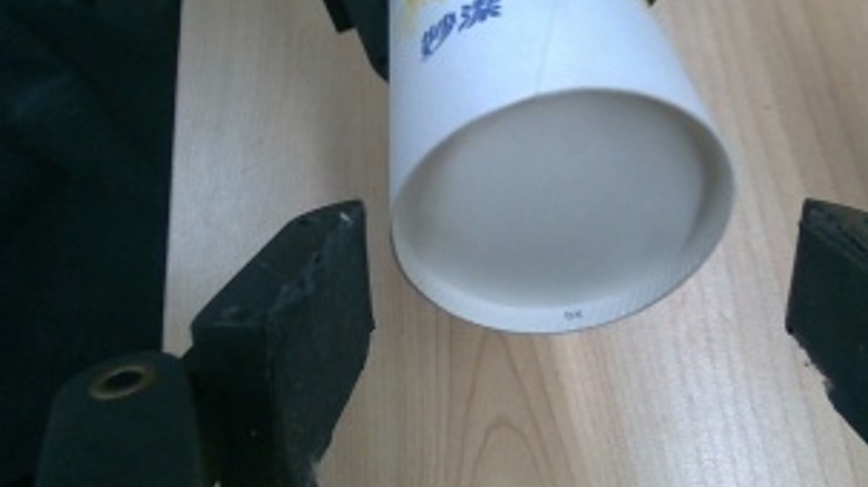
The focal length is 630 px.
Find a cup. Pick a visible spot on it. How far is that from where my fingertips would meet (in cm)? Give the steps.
Where the fingertips would meet: at (575, 239), depth ≈ 11.2 cm
Cup: at (562, 179), depth ≈ 9.5 cm
Forward = object depth − fingertip depth = 9.5 − 11.2 = -1.7 cm
Right of the fingertips ≈ -0.3 cm
Down from the fingertips ≈ -1.0 cm
Total distance = √(forward² + right² + down²) = √((-1.7)² + (-0.3)² + (-1.0)²) = 2.0 cm
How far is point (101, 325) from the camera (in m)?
0.232
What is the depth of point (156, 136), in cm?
26.6
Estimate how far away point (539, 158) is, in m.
0.092
